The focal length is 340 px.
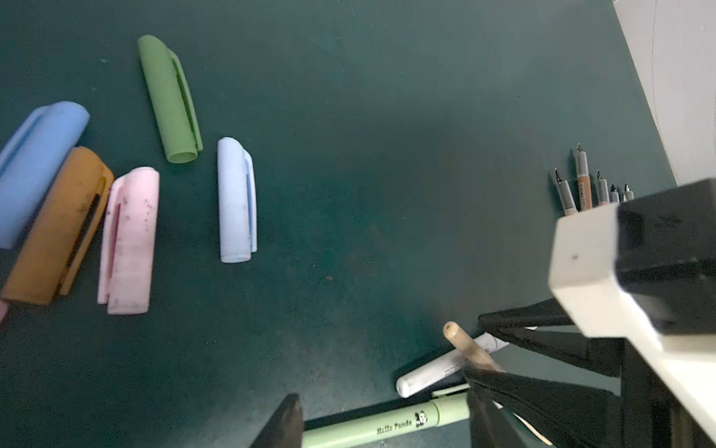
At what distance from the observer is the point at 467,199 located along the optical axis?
0.269m

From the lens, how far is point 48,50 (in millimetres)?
160

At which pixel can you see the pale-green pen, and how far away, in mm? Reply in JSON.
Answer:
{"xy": [378, 428], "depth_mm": 177}

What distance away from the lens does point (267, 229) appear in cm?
18.7

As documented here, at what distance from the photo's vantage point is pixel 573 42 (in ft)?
1.506

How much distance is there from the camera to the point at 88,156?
0.148 meters

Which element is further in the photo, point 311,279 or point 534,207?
point 534,207

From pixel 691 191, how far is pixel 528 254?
21.6cm

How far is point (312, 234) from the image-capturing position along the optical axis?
0.650 feet

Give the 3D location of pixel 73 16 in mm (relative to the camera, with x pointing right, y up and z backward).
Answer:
(-131, 90, -168)

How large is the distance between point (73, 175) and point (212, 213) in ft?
0.173

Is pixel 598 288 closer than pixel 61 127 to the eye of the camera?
Yes

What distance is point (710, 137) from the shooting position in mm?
527

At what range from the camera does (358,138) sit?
23.1 centimetres

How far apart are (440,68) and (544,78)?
0.178m

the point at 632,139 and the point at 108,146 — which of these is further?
the point at 632,139

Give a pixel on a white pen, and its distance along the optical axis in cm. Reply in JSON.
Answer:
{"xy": [435, 370], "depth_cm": 20.3}

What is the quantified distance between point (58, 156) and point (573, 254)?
0.634 feet

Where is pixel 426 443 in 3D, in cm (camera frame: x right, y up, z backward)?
(4.1, -12.0, -19.9)
